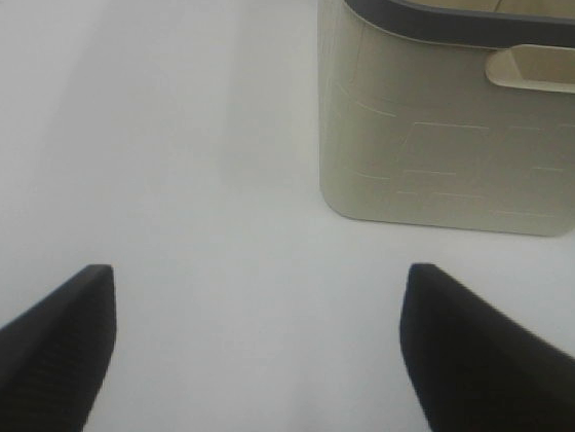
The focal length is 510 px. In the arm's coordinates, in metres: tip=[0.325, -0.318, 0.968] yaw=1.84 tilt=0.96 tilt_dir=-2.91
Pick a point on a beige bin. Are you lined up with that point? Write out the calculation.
Beige bin: pixel (454, 113)
Where the gripper would land, going straight down: below the picture
Gap right in the picture ≈ 0.127 m
Gap up in the picture ≈ 0.158 m
Picture right, in the arm's axes = (cos(yaw), sin(yaw)) = (cos(1.84), sin(1.84)) = (-0.266, 0.964)
Picture up, in the arm's axes = (-sin(yaw), cos(yaw)) = (-0.964, -0.266)
Move = gap right · picture right + gap up · picture up = 0.127 · (-0.266, 0.964) + 0.158 · (-0.964, -0.266) = (-0.186, 0.080) m
Goal = tip + move = (0.325, -0.318) + (-0.186, 0.080) = (0.139, -0.238) m
Length of the move = √((-0.186)² + 0.080²) = 0.202 m
Lined up (within 0.02 m)? 0.202 ≥ 0.02, so no
